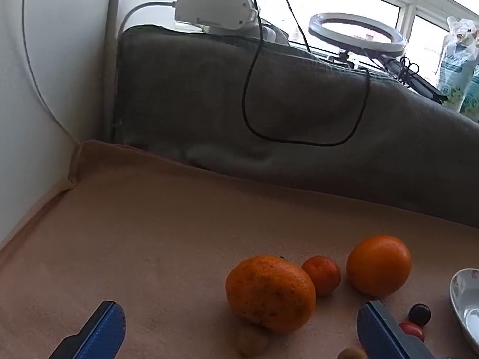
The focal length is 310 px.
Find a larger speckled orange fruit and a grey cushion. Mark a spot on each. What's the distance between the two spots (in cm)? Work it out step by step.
Larger speckled orange fruit: at (268, 290), depth ~ 21.2 cm
Grey cushion: at (417, 156), depth ~ 37.8 cm
Gap in the image plane ~ 27.1 cm
Depth gap = 37.8 - 21.2 = 16.6 cm
Distance = sqrt(gap in the image plane**2 + depth gap**2) = sqrt(27.1**2 + 16.6**2) = 31.8 cm
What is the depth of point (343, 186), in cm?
40.9
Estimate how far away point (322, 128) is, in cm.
37.8
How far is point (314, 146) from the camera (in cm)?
38.8
